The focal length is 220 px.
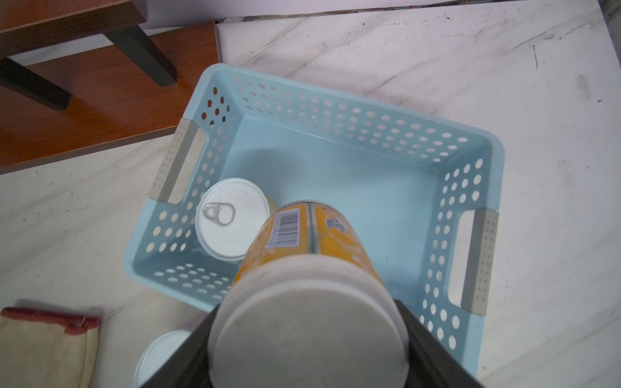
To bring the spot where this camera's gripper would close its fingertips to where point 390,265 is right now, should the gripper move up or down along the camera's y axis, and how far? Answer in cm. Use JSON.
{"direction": "down", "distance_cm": 3.2}

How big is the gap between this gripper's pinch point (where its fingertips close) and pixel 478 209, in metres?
0.182

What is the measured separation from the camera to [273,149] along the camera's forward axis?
293mm

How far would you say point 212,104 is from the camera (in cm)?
23.8

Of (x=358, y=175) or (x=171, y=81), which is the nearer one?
(x=358, y=175)

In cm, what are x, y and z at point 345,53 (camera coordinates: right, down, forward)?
(5.6, -18.6, 31.8)

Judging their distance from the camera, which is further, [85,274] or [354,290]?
[85,274]

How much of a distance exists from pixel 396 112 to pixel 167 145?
0.298 metres

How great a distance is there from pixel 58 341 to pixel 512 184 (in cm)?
56.0

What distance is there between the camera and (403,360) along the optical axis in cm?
7.0

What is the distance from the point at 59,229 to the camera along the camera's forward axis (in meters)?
0.289

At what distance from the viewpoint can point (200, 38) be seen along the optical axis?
31.9 centimetres

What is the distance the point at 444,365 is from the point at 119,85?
43.9 centimetres

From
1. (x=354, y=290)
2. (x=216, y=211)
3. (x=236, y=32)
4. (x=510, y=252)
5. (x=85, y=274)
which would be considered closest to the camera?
(x=354, y=290)

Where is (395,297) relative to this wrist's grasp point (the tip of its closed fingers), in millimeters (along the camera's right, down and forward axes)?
(100, 63, 152)

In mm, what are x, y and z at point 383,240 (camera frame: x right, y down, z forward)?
(92, 56, 260)

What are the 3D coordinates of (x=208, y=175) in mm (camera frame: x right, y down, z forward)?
(-119, -16, 264)

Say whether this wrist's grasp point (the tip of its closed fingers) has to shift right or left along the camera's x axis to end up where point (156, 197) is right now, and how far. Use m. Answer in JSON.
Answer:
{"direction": "left", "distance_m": 0.141}

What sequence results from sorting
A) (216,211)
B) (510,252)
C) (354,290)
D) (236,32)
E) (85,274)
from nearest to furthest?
(354,290), (216,211), (510,252), (85,274), (236,32)

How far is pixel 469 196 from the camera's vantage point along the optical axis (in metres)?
0.208

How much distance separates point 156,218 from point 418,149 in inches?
11.18

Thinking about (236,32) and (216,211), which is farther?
(236,32)

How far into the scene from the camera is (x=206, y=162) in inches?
9.99

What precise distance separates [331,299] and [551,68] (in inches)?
17.38

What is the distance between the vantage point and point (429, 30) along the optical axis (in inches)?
12.54

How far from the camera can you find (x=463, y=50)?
309 millimetres

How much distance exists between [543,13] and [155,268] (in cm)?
58.3
